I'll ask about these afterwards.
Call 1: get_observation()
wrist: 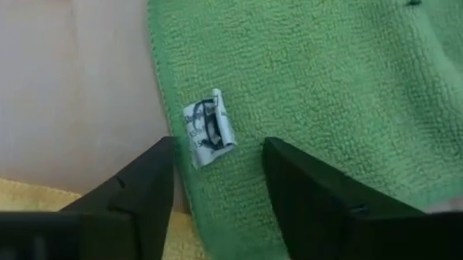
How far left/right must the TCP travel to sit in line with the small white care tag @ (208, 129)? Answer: 0.3 centimetres to the left
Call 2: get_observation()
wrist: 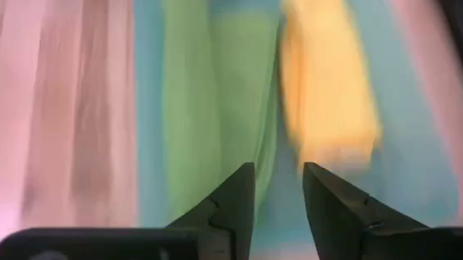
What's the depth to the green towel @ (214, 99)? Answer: roughly 23.6 centimetres
